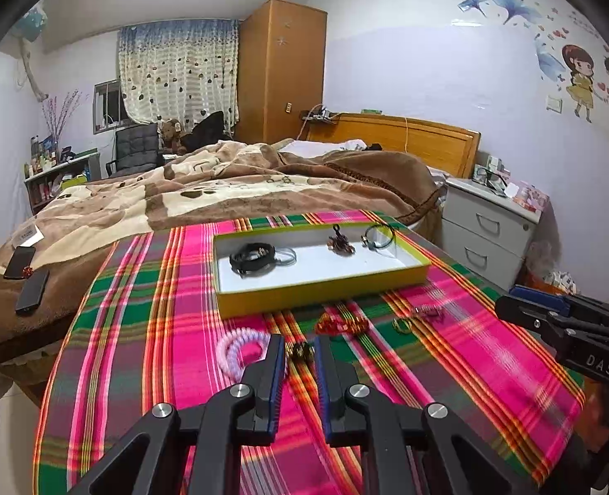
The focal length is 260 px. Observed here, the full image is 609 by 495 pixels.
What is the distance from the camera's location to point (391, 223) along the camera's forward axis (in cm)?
54.2

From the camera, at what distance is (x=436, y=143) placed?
1.22m

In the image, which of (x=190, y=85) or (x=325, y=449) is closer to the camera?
(x=325, y=449)

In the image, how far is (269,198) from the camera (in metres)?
0.82

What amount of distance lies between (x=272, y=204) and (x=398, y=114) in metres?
1.25

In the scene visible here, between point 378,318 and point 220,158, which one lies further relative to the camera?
point 220,158

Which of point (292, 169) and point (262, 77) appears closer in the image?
point (292, 169)

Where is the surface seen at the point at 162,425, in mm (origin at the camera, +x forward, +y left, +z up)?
(52, 41, -50)

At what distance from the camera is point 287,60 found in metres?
1.75

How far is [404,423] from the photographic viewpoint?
0.198ft

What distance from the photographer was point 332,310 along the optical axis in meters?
0.28

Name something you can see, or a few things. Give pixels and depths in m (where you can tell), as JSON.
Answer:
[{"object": "gold ring", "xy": [403, 325]}, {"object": "small dark ring", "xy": [303, 352]}, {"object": "pink coil band", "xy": [235, 349]}, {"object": "black bracelet", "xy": [251, 257]}, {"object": "yellow tray", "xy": [326, 286], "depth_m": 0.275}, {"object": "corded bracelet", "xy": [378, 236]}]

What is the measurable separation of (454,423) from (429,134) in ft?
5.05

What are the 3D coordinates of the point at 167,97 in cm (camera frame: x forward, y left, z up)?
(197.4, 135.0, 154.7)

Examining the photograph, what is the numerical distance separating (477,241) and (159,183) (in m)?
1.31

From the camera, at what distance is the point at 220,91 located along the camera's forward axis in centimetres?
223.6

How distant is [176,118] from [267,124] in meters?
1.00

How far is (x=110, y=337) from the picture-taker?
20.3cm
